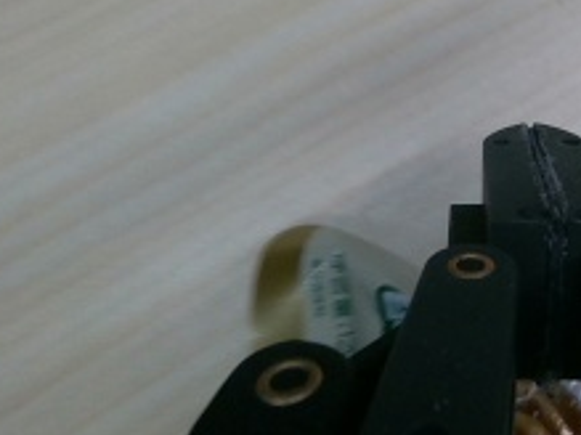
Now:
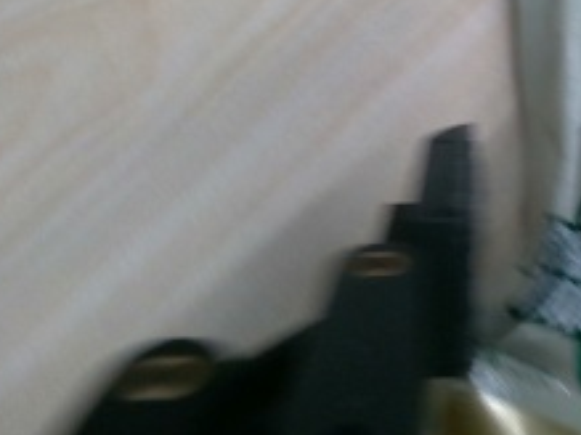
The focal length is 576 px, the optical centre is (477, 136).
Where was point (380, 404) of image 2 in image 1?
on the gripper
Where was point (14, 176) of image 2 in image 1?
out of view
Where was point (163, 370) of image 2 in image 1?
on the gripper
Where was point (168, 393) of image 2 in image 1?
on the gripper
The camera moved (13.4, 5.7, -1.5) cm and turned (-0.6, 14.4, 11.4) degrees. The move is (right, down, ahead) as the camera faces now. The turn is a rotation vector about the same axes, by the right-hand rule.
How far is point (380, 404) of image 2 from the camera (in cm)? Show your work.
Same point in image 1: it moves with the camera, so can't triangulate
Depth ~ 5.0 cm
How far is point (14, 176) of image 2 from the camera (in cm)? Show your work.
Same point in image 1: out of view, so can't triangulate
Depth ~ 12.9 cm
